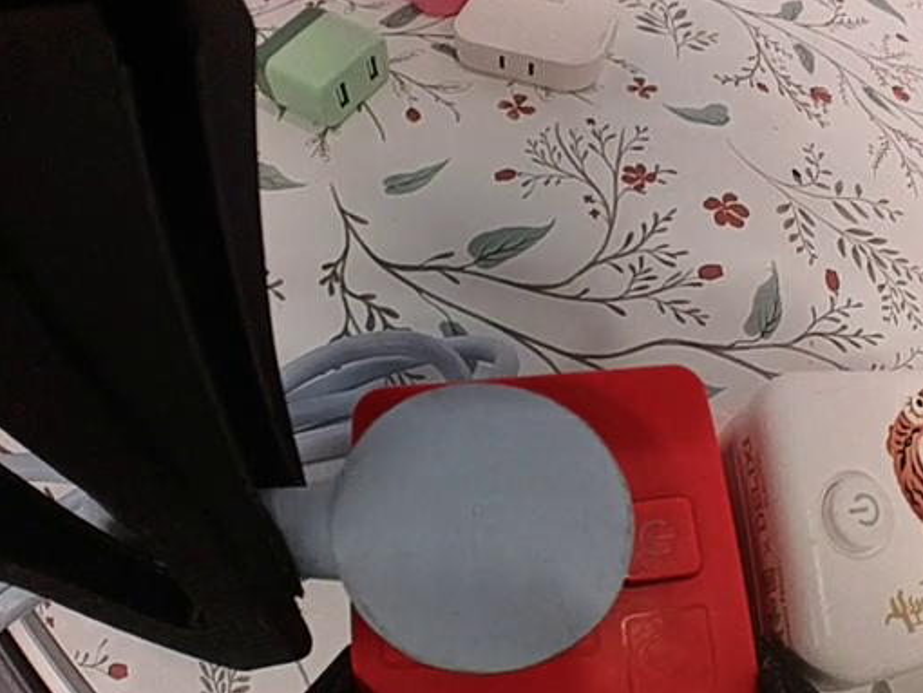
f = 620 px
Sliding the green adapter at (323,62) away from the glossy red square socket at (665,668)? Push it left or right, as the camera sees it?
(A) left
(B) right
A

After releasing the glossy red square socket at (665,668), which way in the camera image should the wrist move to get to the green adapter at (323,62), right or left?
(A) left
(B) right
A

